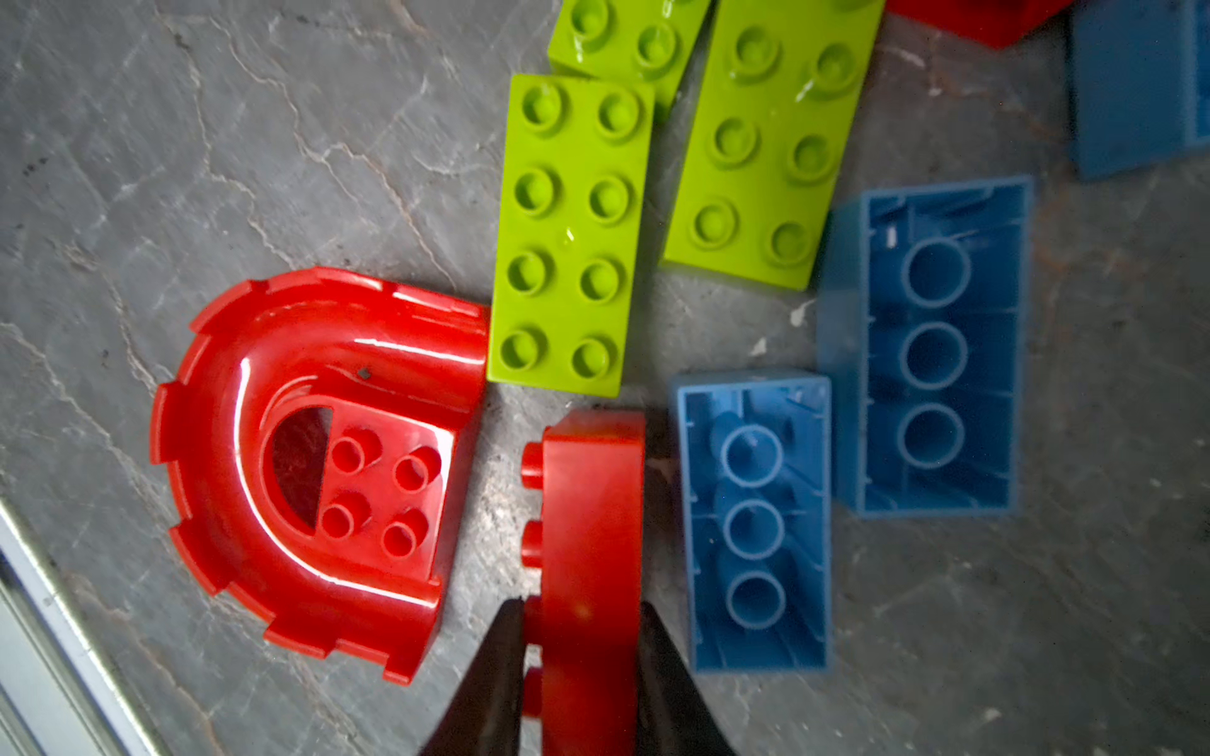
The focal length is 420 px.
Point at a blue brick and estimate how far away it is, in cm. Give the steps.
Location: (754, 421)
Endpoints: (749, 372), (756, 670)
Size in pixels = sqrt((756 - 749)^2 + (670 - 372)^2) = 298 px
True size ≈ 6.5 cm
Depth = focal length * true size / size in pixels = 420 * 6.5 / 298 = 9.2 cm
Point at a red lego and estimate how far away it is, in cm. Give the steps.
Location: (367, 350)
Endpoints: (270, 640), (347, 272)
Size in pixels = sqrt((347 - 270)^2 + (640 - 272)^2) = 376 px
True size ≈ 9.5 cm
Depth = focal length * true size / size in pixels = 420 * 9.5 / 376 = 10.6 cm
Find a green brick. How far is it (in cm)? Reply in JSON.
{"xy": [788, 64], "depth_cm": 8.7}
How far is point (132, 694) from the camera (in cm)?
14.2
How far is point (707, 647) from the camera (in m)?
0.102
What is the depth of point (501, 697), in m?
0.067
